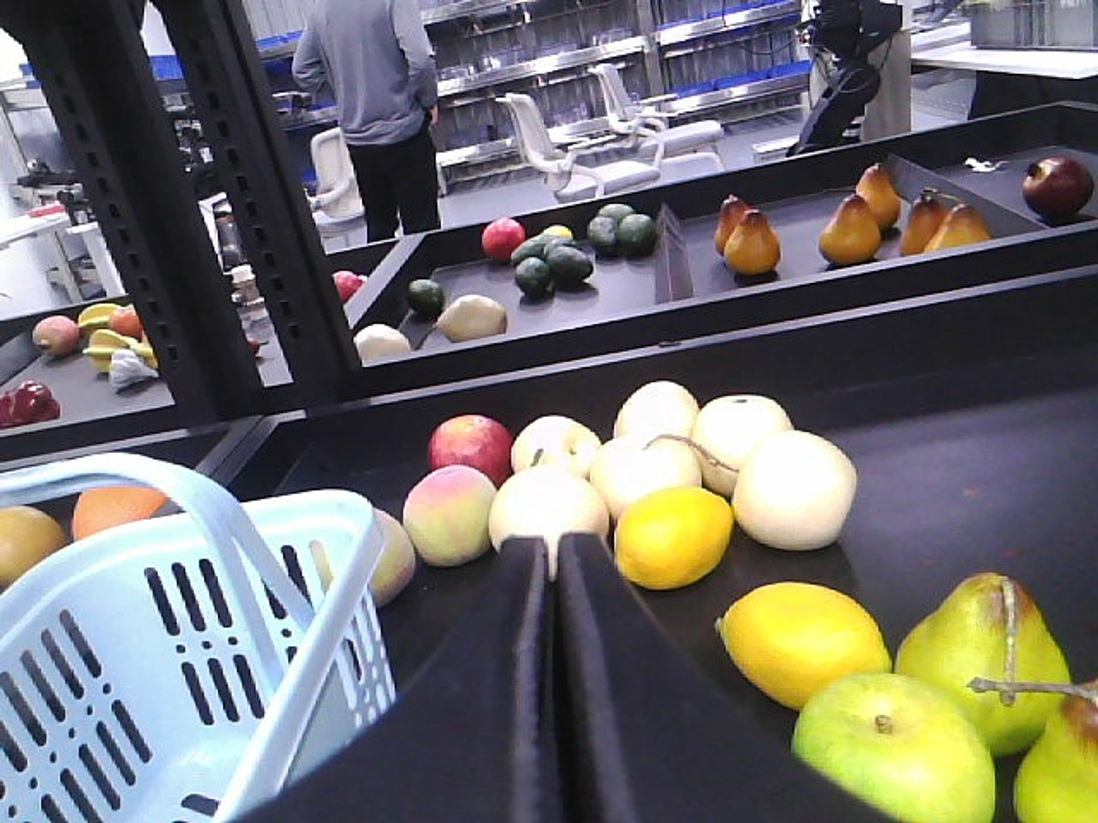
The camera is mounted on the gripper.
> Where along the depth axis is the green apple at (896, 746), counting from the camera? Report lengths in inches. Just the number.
13.4
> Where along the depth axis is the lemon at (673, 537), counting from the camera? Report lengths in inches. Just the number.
21.8
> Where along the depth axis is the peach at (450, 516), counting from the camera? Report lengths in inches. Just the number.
25.2
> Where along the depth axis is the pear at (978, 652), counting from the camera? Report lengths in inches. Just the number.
15.1
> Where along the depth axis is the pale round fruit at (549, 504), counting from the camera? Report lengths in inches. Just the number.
23.1
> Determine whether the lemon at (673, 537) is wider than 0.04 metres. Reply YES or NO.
YES.
